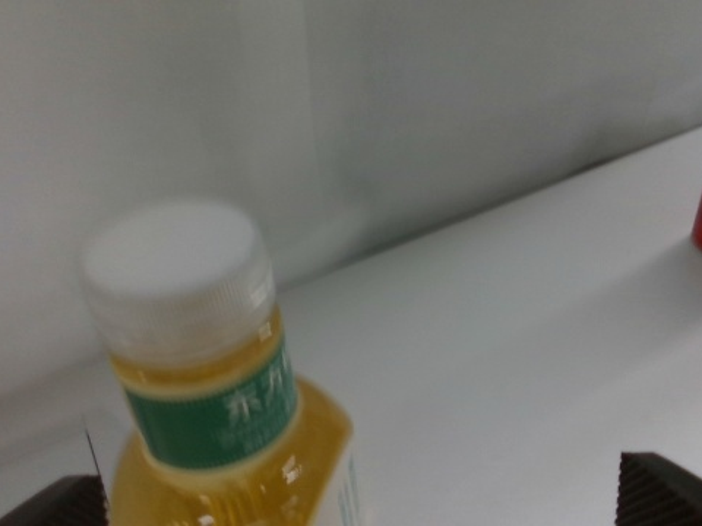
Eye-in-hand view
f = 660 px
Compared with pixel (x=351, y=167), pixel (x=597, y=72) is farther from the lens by 7.4 centimeters.
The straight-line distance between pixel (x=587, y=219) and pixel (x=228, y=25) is 25.2 centimeters.
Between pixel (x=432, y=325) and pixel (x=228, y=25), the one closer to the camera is pixel (x=228, y=25).
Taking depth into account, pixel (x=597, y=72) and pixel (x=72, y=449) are 42.3 centimeters apart.
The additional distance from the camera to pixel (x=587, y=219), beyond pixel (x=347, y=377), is 6.8 centimeters.
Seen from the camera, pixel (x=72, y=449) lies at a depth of 34.5 centimeters.
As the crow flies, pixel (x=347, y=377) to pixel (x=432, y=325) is 5.9 centimeters.
